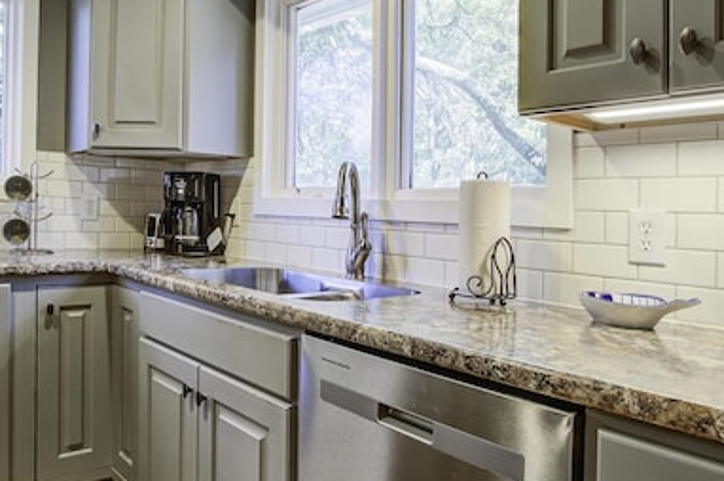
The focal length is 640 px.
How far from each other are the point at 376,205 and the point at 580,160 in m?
0.77

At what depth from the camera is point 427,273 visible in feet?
6.75

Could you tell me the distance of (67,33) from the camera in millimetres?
2844

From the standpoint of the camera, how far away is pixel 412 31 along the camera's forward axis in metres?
2.18

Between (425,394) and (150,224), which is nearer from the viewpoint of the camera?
(425,394)

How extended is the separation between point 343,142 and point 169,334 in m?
0.99

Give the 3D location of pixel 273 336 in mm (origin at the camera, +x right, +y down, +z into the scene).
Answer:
(-214, 228, 1545)

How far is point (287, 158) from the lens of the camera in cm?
275

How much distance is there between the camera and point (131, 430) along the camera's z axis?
229 centimetres

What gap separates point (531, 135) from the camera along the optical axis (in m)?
1.84

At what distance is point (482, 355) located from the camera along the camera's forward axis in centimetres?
108

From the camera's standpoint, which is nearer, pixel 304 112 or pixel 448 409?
pixel 448 409

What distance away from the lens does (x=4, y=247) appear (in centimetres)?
272

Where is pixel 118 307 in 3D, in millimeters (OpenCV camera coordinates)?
(-918, 252, 2363)

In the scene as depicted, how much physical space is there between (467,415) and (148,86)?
2095mm

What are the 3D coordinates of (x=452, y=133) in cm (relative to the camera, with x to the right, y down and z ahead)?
(29, -35, 207)

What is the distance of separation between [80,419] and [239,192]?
1.16 m

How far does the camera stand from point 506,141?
6.26 ft

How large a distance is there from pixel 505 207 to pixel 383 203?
654mm

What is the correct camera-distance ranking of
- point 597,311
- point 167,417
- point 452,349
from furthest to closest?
point 167,417 > point 597,311 > point 452,349

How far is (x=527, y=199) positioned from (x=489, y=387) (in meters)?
0.78

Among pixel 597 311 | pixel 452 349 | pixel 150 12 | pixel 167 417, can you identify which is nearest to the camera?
pixel 452 349
